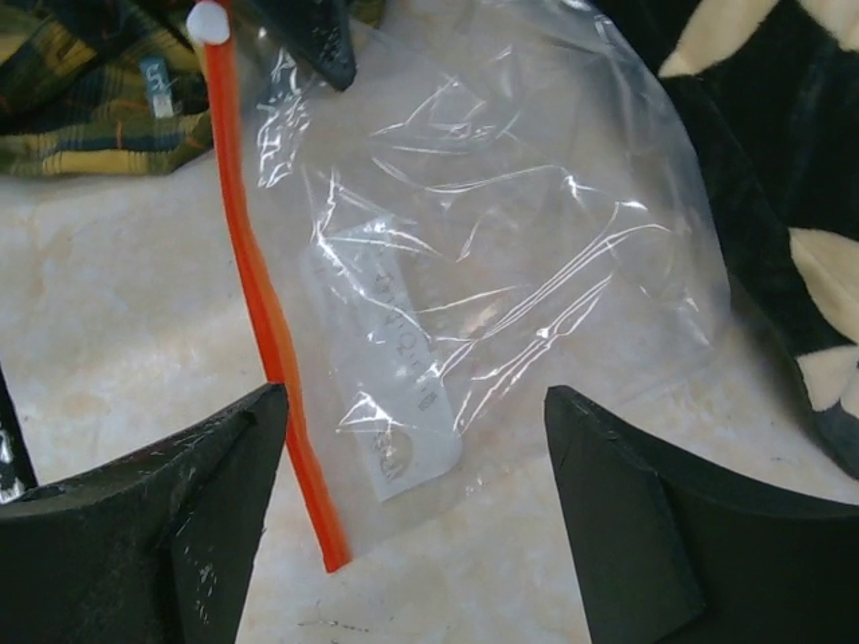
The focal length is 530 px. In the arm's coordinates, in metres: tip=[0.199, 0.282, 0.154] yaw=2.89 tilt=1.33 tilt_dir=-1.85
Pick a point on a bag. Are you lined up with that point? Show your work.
Bag: pixel (495, 269)
Going straight down, the gripper lands at: (380, 481)
Offset right in the image ≈ 0.067 m
Offset up in the image ≈ 0.132 m
Image right, in the arm's axes = (cos(yaw), sin(yaw)) = (cos(2.89), sin(2.89)) = (-0.969, 0.249)
Image up, in the arm's axes = (-sin(yaw), cos(yaw)) = (-0.249, -0.969)
Move = offset right × image right + offset up × image up = 0.067 × (-0.969, 0.249) + 0.132 × (-0.249, -0.969) = (-0.098, -0.111) m
New position = tip + move = (0.199, 0.282) + (-0.098, -0.111) = (0.101, 0.171) m
Distance to move = √((-0.098)² + (-0.111)²) = 0.148 m
Lined up (within 0.02 m)? 0.148 ≥ 0.02, so no
